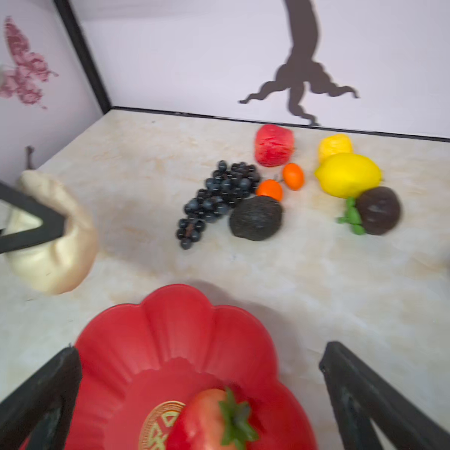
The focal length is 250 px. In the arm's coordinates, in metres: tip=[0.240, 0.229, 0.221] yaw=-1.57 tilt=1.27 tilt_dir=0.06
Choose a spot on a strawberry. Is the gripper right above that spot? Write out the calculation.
Strawberry: pixel (205, 420)
Where the gripper would land: (239, 434)
Offset right in the image ≈ -0.026 m
Offset up in the image ≈ 0.008 m
Image right, in the arm's axes = (cos(yaw), sin(yaw)) = (cos(-1.57), sin(-1.57)) = (0.001, -1.000)
Image up, in the arm's axes = (-sin(yaw), cos(yaw)) = (1.000, 0.001)
Move = offset right × image right + offset up × image up = -0.026 × (0.001, -1.000) + 0.008 × (1.000, 0.001) = (0.008, 0.026) m
Target = tip + move = (0.240, 0.229) + (0.008, 0.026) = (0.248, 0.255) m
Distance to move = √(0.008² + 0.026²) = 0.027 m
Lined up (within 0.02 m)? 0.027 ≥ 0.02, so no
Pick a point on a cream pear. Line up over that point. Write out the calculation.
Cream pear: pixel (61, 265)
Where the gripper would land: (239, 434)
Offset right in the image ≈ -0.110 m
Offset up in the image ≈ 0.075 m
Image right, in the arm's axes = (cos(yaw), sin(yaw)) = (cos(-1.57), sin(-1.57)) = (0.001, -1.000)
Image up, in the arm's axes = (-sin(yaw), cos(yaw)) = (1.000, 0.001)
Move = offset right × image right + offset up × image up = -0.110 × (0.001, -1.000) + 0.075 × (1.000, 0.001) = (0.075, 0.110) m
Target = tip + move = (0.240, 0.229) + (0.075, 0.110) = (0.315, 0.339) m
Distance to move = √(0.075² + 0.110²) = 0.133 m
Lined up already (within 0.02 m)? 0.133 ≥ 0.02, so no
